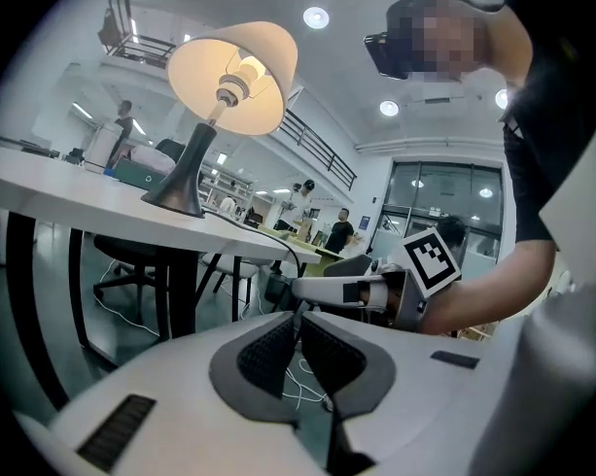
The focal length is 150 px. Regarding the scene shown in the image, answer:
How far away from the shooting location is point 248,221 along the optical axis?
3150 millimetres

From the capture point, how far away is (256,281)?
1.893 metres

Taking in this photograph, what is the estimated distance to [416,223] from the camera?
3.454 metres

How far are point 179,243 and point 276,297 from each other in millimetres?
1540

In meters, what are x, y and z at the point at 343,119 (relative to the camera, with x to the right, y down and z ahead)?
(1.484, -3.879, 3.968)

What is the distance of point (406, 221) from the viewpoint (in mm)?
3662

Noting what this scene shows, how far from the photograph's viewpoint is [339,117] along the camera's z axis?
387.3 centimetres

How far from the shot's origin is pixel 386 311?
0.459 ft

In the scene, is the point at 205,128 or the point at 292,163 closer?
the point at 205,128

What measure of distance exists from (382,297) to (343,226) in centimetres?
285.6

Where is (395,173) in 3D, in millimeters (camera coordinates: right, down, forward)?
(3263, -2198, 4212)

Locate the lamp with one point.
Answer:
(230, 77)

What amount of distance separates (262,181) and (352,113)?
147.53 inches

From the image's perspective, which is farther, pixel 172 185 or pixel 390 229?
pixel 390 229

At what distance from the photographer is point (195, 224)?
0.120 metres

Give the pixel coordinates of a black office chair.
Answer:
(133, 251)

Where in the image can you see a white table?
[75,192]

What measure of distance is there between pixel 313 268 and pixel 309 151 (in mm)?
3492

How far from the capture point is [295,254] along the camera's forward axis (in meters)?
0.191

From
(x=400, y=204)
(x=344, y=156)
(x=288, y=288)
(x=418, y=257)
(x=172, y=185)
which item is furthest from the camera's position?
(x=344, y=156)
